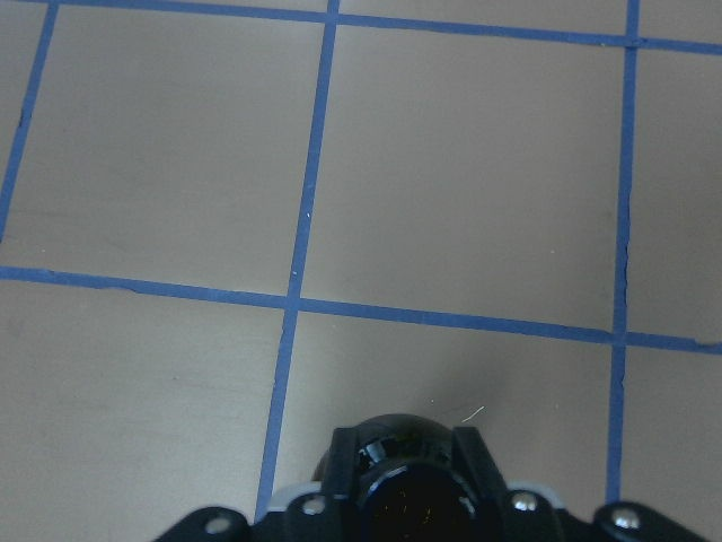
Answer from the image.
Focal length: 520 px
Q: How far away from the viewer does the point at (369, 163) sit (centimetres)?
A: Looks like 41.1 centimetres.
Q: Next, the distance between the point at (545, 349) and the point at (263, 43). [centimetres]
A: It comes to 33.1 centimetres.
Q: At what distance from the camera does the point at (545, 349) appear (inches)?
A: I'd say 15.0 inches.
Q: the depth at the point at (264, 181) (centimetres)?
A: It's roughly 41.1 centimetres from the lens.
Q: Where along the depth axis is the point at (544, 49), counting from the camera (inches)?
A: Roughly 16.6 inches from the viewpoint.
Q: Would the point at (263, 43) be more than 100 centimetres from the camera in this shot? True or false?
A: False.
